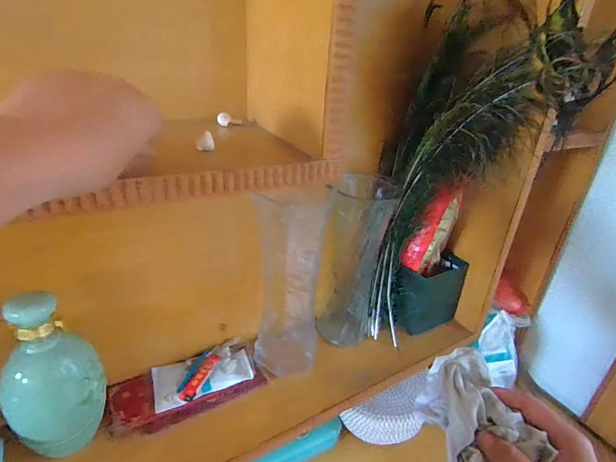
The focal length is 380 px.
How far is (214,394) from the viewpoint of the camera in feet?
1.798

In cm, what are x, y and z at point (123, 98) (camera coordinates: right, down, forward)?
(-11.2, -8.1, 24.3)

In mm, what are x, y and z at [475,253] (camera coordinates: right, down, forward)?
(302, 41, 651)

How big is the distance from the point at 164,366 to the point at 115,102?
0.449 meters

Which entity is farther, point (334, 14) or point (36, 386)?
point (36, 386)

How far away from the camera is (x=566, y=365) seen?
0.858 metres

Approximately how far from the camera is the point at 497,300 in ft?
2.440

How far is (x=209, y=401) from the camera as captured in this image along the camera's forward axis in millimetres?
543

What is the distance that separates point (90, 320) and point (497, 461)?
1.712 ft

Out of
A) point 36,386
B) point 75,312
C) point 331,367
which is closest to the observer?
point 36,386

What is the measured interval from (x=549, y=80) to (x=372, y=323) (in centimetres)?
46.0

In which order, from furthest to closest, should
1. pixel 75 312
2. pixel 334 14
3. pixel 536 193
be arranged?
pixel 536 193
pixel 75 312
pixel 334 14

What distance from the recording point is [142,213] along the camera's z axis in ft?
1.895

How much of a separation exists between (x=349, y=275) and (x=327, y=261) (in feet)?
0.146

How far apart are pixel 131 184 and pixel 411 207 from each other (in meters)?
0.451

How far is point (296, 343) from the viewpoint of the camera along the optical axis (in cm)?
57.8

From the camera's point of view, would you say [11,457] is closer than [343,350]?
Yes

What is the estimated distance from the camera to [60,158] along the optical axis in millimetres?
210

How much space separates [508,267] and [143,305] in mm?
745

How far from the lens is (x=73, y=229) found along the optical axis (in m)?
0.533

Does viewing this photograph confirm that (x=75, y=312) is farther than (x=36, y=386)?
Yes

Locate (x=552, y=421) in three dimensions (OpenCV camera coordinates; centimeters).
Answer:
(19.6, 15.2, 28.4)

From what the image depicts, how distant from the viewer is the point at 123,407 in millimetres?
528
